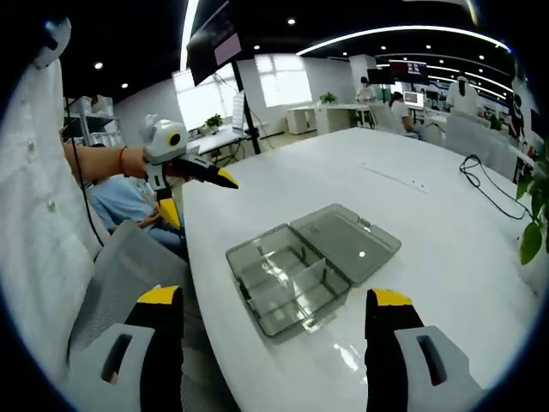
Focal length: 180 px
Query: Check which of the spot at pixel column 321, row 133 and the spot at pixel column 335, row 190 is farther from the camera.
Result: the spot at pixel column 321, row 133
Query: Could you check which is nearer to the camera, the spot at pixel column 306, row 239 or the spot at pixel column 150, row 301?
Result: the spot at pixel column 150, row 301
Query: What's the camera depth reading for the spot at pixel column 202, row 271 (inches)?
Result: about 12.1 inches
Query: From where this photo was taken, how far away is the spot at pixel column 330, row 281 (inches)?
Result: about 9.0 inches
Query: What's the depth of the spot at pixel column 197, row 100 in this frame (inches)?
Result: about 149.6 inches
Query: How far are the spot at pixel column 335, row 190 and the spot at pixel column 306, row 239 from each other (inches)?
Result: about 8.5 inches
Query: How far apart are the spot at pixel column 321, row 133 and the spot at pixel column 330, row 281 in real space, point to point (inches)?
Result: about 159.8 inches
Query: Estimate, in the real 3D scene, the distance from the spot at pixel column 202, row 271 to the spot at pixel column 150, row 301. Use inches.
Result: about 10.0 inches
